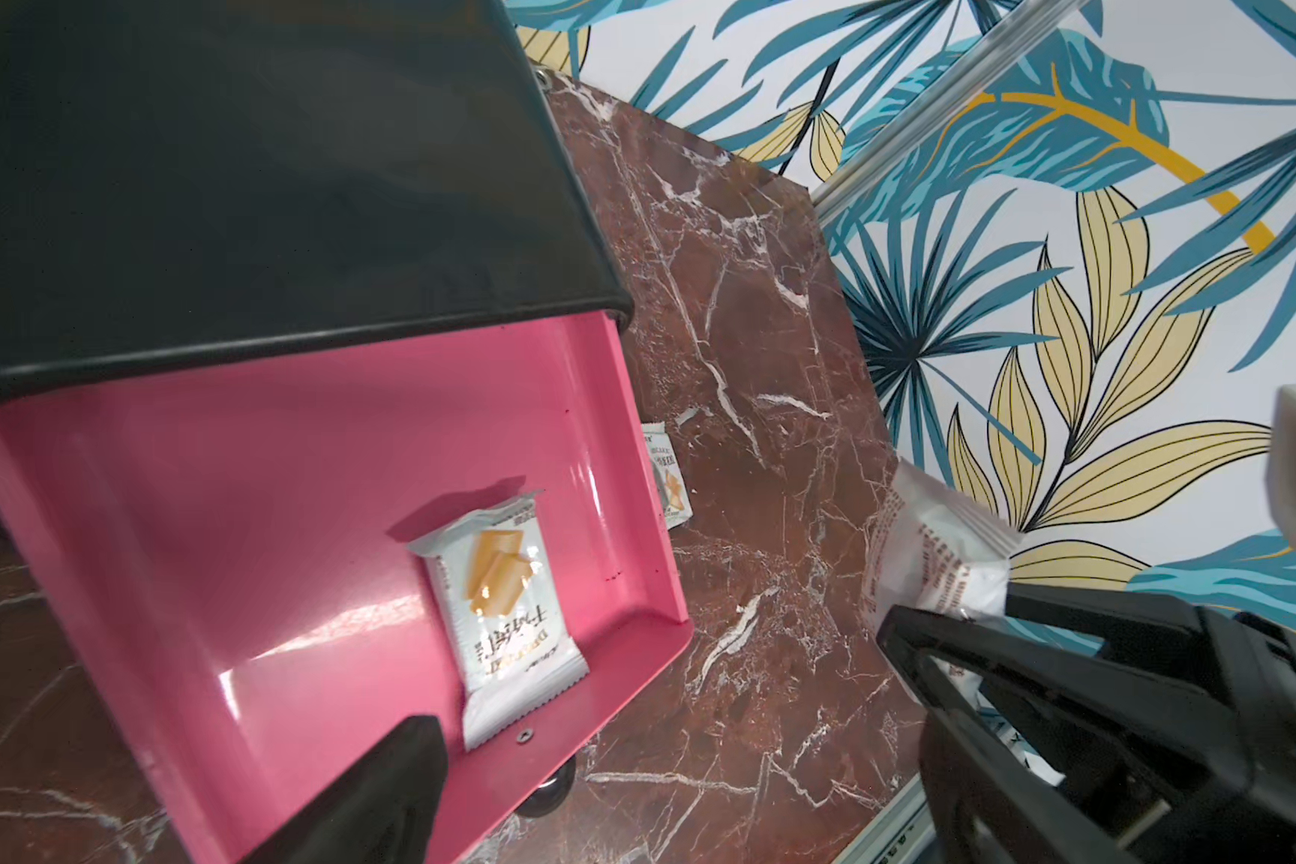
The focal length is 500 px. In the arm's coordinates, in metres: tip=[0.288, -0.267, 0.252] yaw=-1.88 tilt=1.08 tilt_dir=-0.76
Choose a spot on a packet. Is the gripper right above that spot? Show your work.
Packet: pixel (514, 651)
Where the gripper would land: (456, 721)
Error right in the image ~ 0.015 m
Error up in the image ~ 0.023 m
Image right, in the arm's axes = (cos(yaw), sin(yaw)) = (cos(-1.88), sin(-1.88)) = (-0.304, -0.953)
Image up, in the arm's axes = (-sin(yaw), cos(yaw)) = (0.953, -0.304)
Move = error right * image right + error up * image up = 0.015 * (-0.304, -0.953) + 0.023 * (0.953, -0.304) = (0.017, -0.021) m
Goal = tip + move = (0.288, -0.267) + (0.017, -0.021) = (0.305, -0.288) m
Distance to move = sqrt(0.017**2 + (-0.021)**2) = 0.027 m
Lined up (within 0.02 m)? 0.027 >= 0.02, so no
